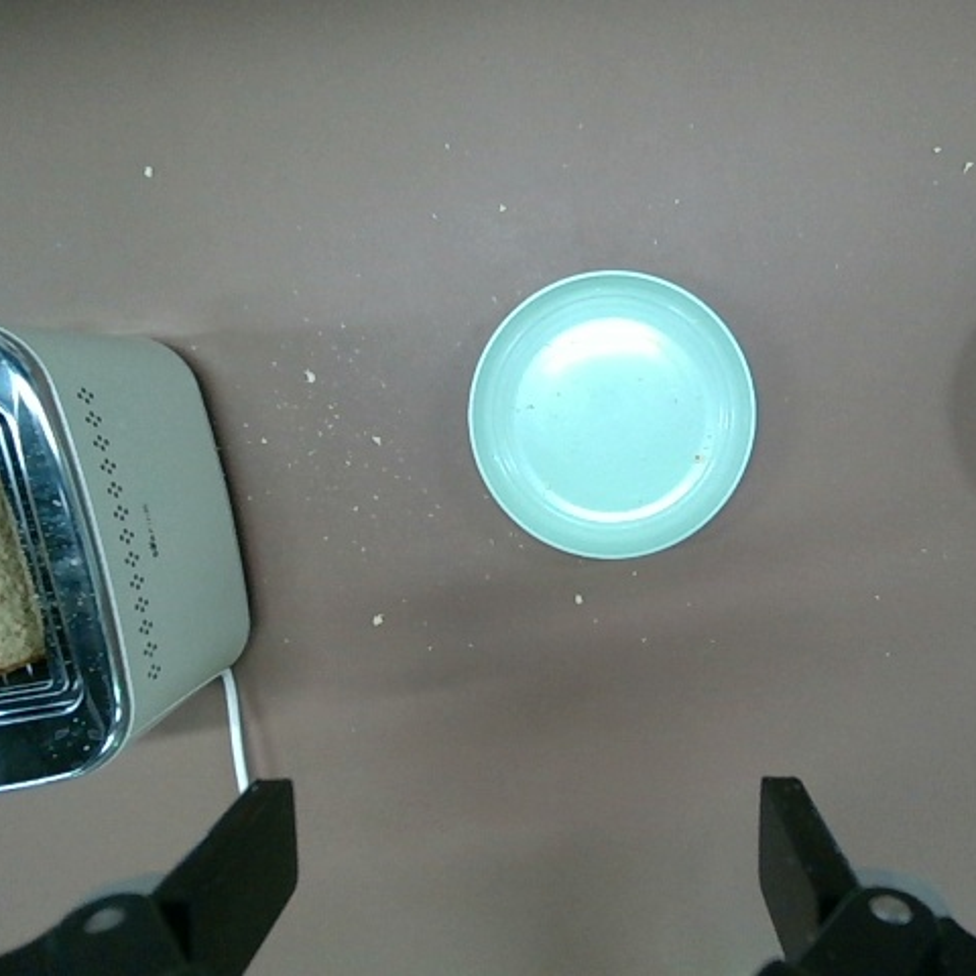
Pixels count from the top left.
Q1. From the wrist camera, does the plate seen at column 611, row 397 show up left or right of the gripper?
A1. Looks like right.

Q2. camera to the plate seen at column 611, row 397 distance pls
Use millimetres. Roughly is fine.
A2. Close to 558 mm.

Q3. Is it an upward or downward move in the gripper's image to point at the plate seen at column 611, row 397?
A3. That's a move up.

